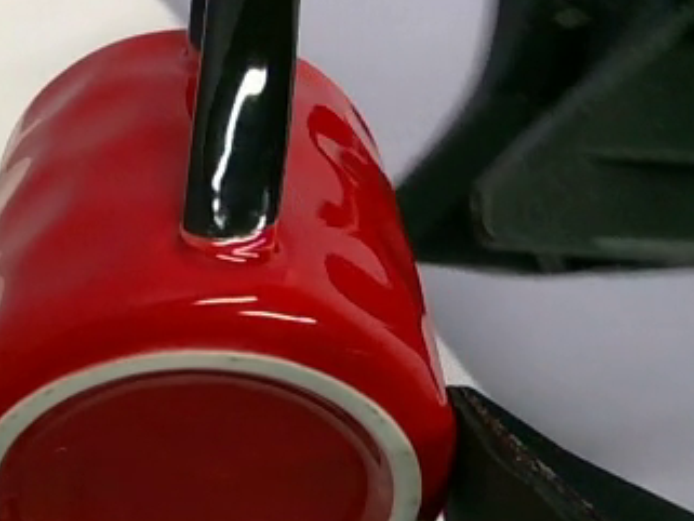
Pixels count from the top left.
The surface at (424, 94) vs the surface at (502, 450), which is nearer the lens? the surface at (502, 450)
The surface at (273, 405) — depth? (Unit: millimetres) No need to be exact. 116 mm
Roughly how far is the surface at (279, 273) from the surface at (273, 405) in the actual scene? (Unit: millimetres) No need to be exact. 19 mm
